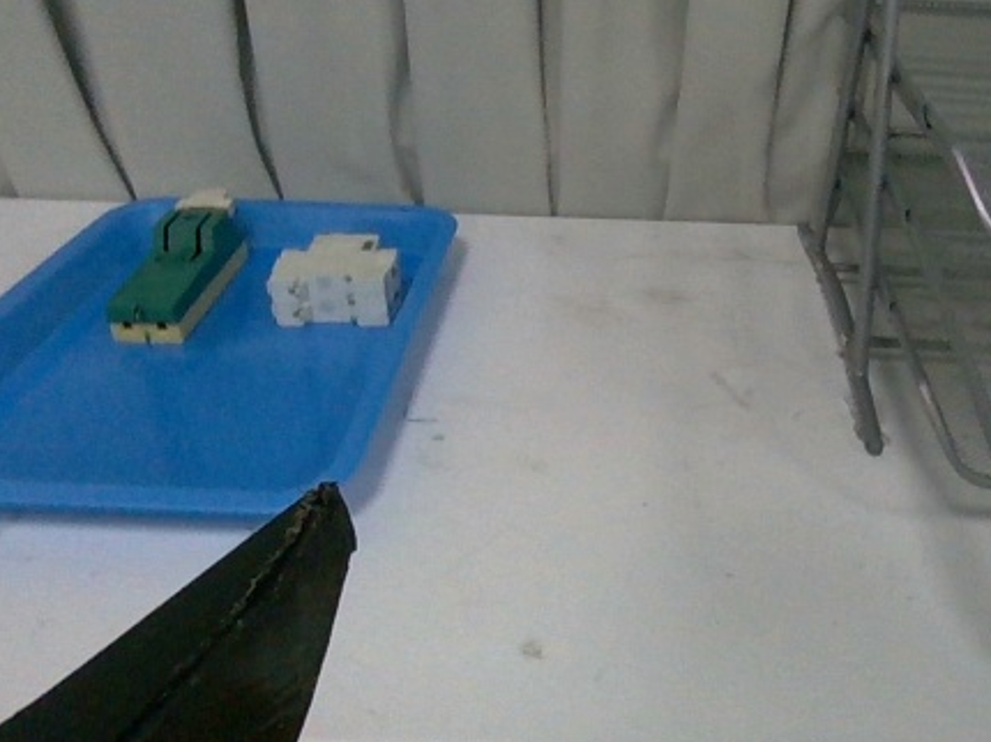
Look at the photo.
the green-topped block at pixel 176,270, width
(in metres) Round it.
0.06 metres
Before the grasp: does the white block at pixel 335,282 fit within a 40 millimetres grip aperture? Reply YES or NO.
NO
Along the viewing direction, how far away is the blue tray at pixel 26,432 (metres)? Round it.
0.51 metres
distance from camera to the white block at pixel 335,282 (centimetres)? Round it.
59 centimetres
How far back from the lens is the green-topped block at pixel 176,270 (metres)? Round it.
0.61 metres
